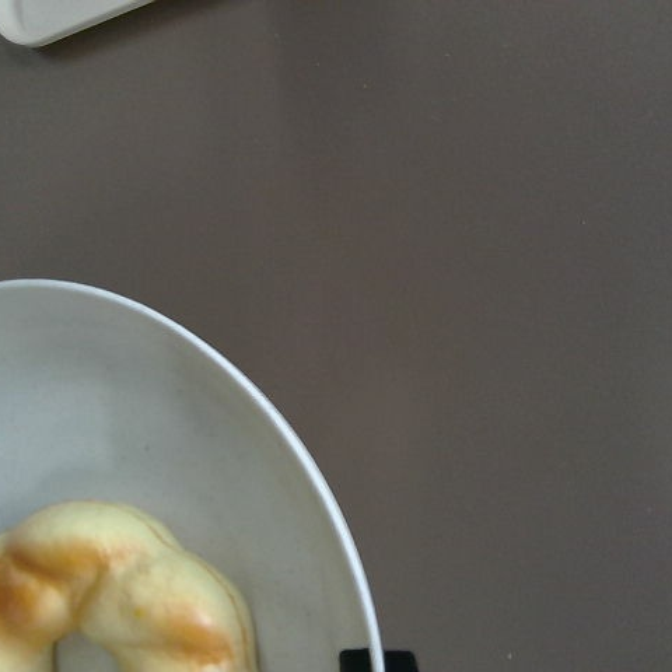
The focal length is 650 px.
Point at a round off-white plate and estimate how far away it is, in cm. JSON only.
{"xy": [25, 395], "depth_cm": 19.6}
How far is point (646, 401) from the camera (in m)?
0.276
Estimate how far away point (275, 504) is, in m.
0.181
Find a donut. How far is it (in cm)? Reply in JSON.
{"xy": [93, 567], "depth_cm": 17.2}
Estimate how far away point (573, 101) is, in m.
0.286
